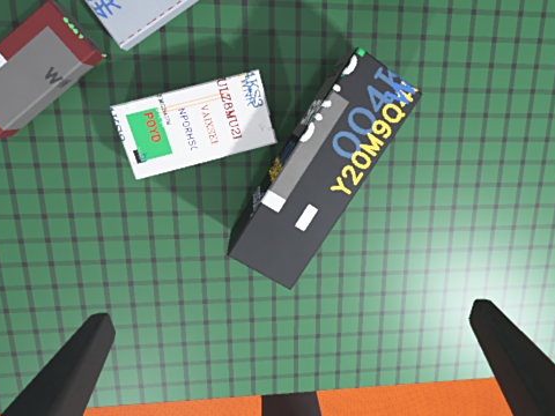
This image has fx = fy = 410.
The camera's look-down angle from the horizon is 76°.
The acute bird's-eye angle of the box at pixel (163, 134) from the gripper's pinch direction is 13°.
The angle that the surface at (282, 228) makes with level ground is 0°.
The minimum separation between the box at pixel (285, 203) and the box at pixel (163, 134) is 0.005 m.
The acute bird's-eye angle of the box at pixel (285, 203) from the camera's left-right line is 58°.
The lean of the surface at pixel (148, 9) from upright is 90°.
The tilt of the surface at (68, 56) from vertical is 90°.
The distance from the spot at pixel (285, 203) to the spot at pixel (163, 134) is 0.060 m.
